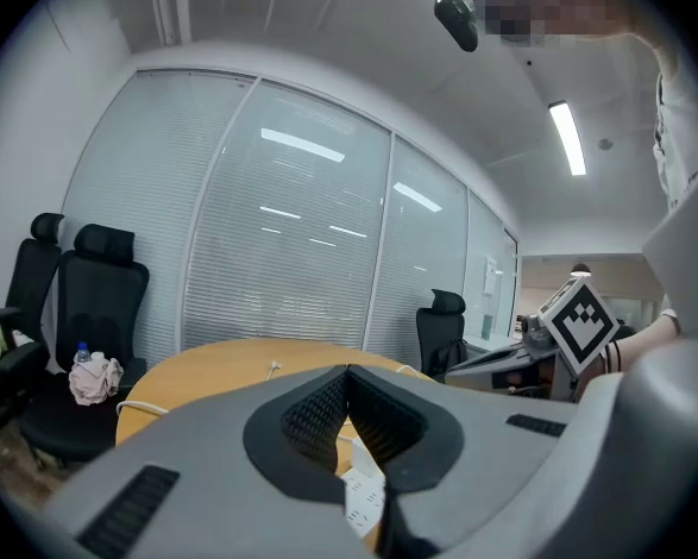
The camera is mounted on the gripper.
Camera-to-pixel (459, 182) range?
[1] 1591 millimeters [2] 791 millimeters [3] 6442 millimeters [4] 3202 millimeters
[1] 1591 millimeters
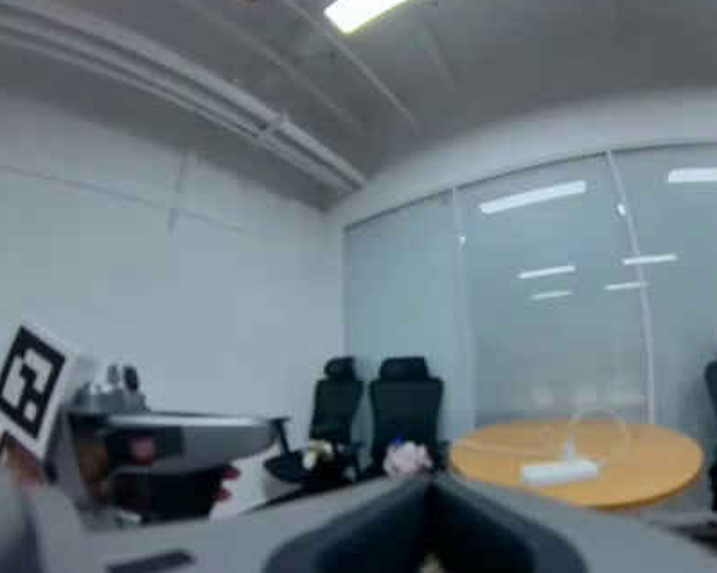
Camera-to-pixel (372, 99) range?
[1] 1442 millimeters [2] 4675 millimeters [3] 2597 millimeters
[3] 2597 millimeters
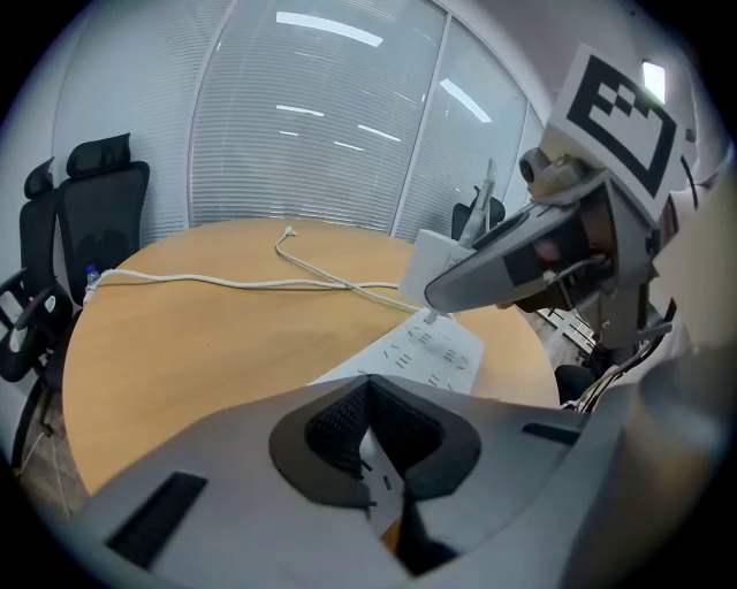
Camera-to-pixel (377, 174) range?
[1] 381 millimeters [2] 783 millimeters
[2] 783 millimeters
